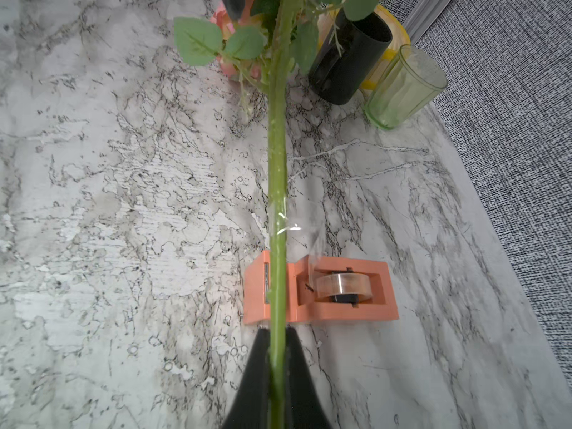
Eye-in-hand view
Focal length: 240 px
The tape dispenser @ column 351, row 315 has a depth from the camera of 0.183 m.
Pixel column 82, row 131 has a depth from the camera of 0.216 m.
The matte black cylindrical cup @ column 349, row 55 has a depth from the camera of 0.328 m.
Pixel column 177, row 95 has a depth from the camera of 0.279 m.
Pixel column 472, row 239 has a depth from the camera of 0.389 m.
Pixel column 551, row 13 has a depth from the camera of 0.409 m.
